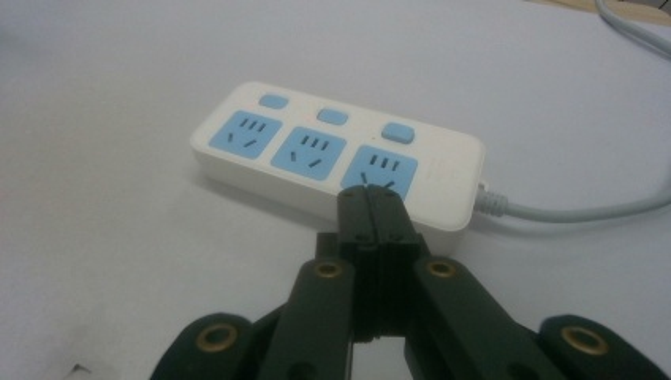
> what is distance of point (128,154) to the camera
Close to 23.9 centimetres.
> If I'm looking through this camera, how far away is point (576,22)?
About 32.4 centimetres.
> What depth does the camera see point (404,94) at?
Somewhere near 26.9 centimetres.
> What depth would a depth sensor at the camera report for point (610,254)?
Estimated at 18.5 centimetres.
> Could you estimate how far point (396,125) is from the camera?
I'd estimate 20.3 centimetres.
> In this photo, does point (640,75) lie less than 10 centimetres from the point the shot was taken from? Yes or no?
no
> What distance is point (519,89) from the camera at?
Approximately 26.8 centimetres.
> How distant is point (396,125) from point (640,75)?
Close to 22.7 centimetres.
